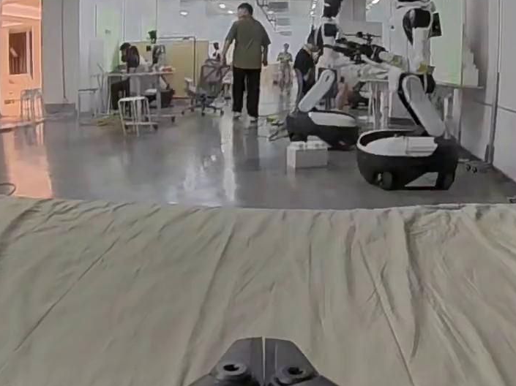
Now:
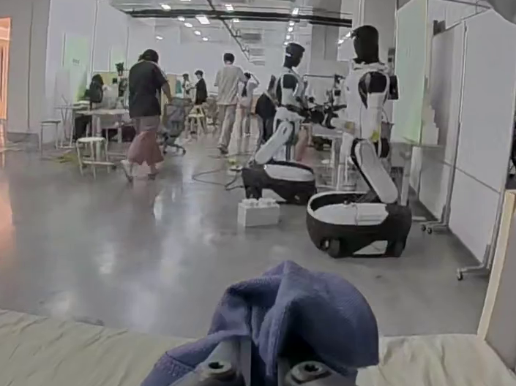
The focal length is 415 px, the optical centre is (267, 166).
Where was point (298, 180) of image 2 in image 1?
[343, 126]
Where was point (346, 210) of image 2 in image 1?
[397, 142]
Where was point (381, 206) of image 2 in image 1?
[430, 139]
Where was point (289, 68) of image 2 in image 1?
[328, 18]
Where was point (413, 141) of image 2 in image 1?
[454, 84]
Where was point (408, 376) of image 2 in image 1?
[503, 227]
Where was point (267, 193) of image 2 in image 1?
[313, 138]
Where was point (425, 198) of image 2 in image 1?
[467, 141]
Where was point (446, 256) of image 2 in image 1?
[492, 190]
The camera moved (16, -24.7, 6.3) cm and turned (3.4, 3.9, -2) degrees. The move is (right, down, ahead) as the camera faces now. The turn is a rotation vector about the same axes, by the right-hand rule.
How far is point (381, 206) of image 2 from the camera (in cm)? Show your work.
In image 1: (430, 139)
Lens distortion: too large to triangulate
Depth ≈ 272.7 cm
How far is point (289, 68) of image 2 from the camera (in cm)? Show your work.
In image 1: (328, 18)
Lens distortion: too large to triangulate
Depth ≈ 391.9 cm
